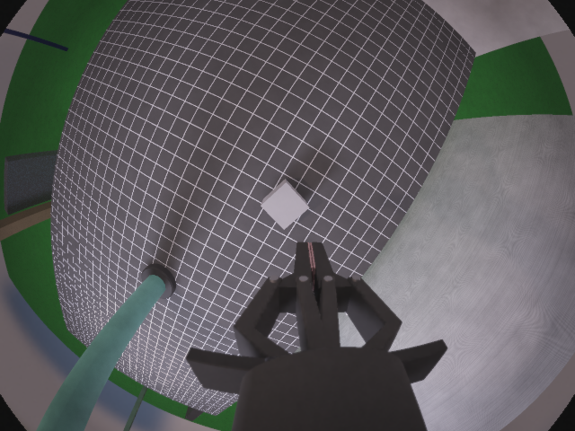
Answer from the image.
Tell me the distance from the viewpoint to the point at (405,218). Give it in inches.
30.5 in

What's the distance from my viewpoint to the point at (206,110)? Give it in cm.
33.0 cm

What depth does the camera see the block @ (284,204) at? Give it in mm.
327 mm

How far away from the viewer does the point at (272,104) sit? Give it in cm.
33.3 cm

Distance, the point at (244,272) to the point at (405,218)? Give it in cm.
68.5 cm

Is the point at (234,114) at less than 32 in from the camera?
Yes

